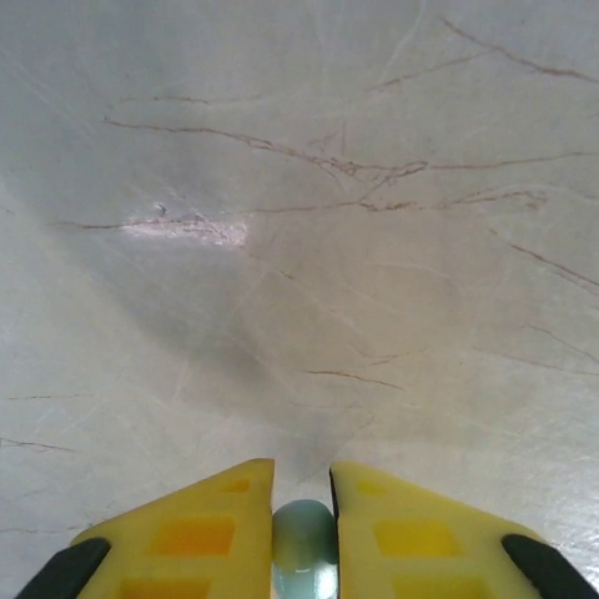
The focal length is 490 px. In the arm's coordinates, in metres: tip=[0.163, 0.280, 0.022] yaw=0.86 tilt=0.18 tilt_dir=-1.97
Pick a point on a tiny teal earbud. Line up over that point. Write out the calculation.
Tiny teal earbud: at (305, 543)
Where the gripper would land: (304, 486)
Gap right in the picture: about 0.003 m
Gap up in the picture: about 0.001 m
Picture right, in the arm's axes = (cos(yaw), sin(yaw)) = (cos(0.86), sin(0.86)) = (0.652, 0.758)
Picture up, in the arm's axes = (-sin(yaw), cos(yaw)) = (-0.758, 0.652)
Move = gap right * picture right + gap up * picture up = 0.003 * (0.652, 0.758) + 0.001 * (-0.758, 0.652) = (0.001, 0.003) m
Target = tip + move = (0.163, 0.280) + (0.001, 0.003) = (0.164, 0.283) m
Length of the move = sqrt(0.001^2 + 0.003^2) = 0.003 m
Lined up before the move (within 0.02 m)? 0.003 < 0.02, so yes
